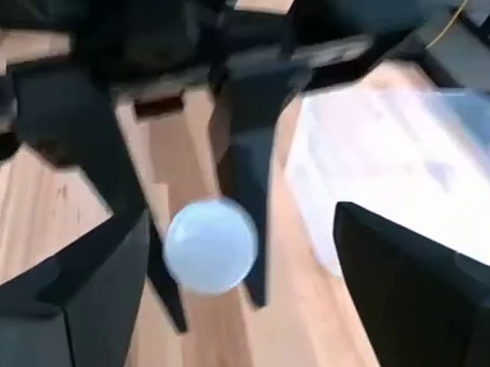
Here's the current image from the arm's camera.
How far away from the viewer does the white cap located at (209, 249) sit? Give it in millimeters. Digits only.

122

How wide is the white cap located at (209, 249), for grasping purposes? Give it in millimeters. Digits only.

27

